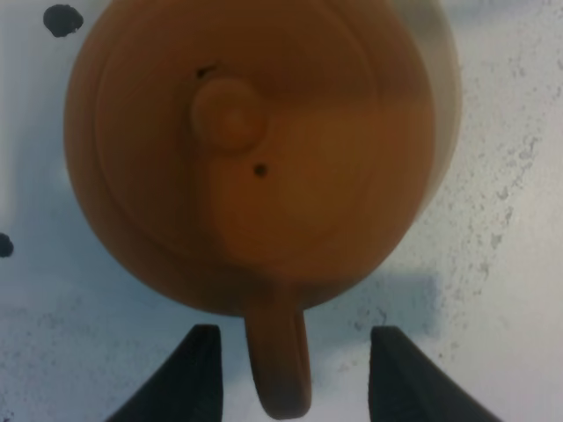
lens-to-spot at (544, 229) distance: 0.15 metres
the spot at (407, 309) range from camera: 0.16 metres
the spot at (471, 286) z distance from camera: 0.16 metres
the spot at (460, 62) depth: 0.15 metres
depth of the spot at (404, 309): 0.16 metres
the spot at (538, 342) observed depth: 0.16 metres
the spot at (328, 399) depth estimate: 0.17 metres
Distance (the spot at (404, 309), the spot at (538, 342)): 0.04 metres
